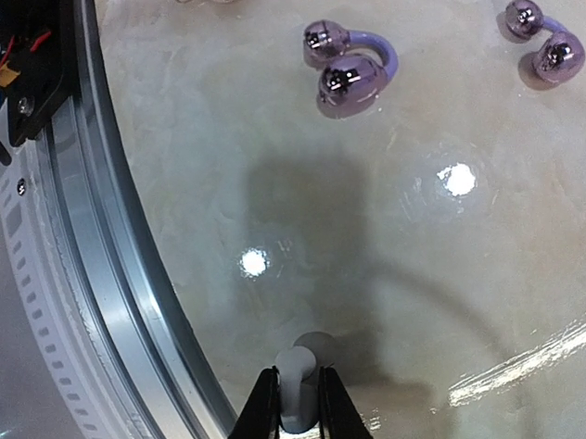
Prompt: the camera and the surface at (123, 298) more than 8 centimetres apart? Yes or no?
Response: Yes.

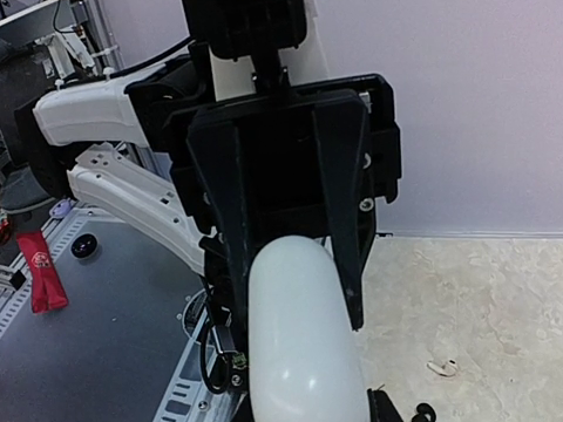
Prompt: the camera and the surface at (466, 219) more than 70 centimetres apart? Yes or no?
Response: No.

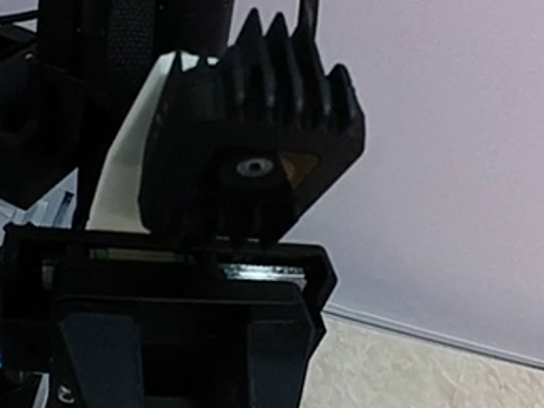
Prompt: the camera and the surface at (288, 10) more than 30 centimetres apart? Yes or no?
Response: Yes.

